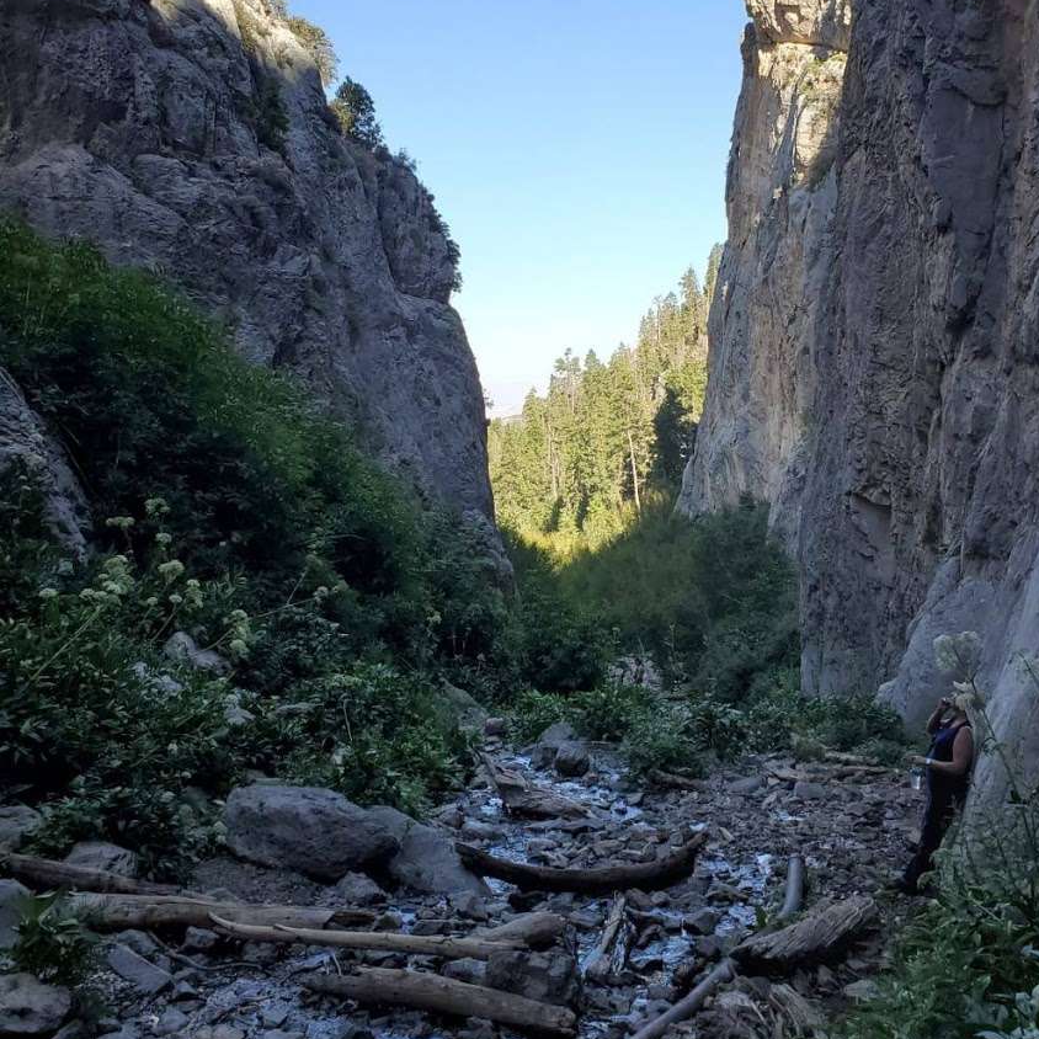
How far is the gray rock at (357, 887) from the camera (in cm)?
680.9
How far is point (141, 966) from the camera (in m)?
5.234
